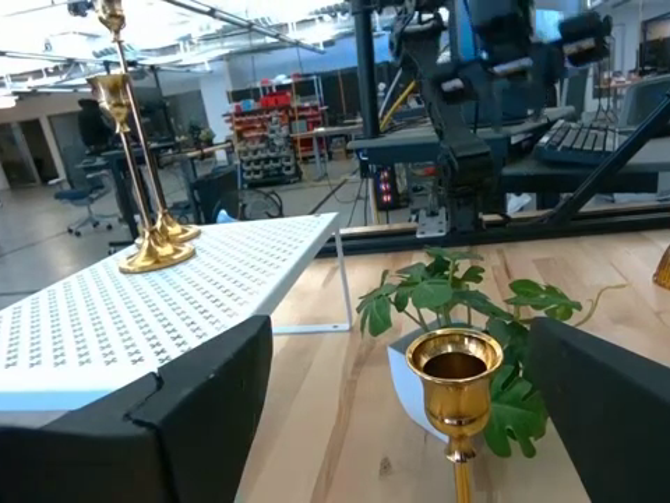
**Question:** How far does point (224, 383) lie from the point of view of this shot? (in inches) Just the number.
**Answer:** 3.1

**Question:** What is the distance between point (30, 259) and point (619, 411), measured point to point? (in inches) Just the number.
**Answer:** 159.6

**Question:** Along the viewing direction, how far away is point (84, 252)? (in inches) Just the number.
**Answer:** 132.6

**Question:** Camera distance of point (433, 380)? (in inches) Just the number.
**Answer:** 5.9

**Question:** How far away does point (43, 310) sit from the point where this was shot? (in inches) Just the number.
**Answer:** 14.2

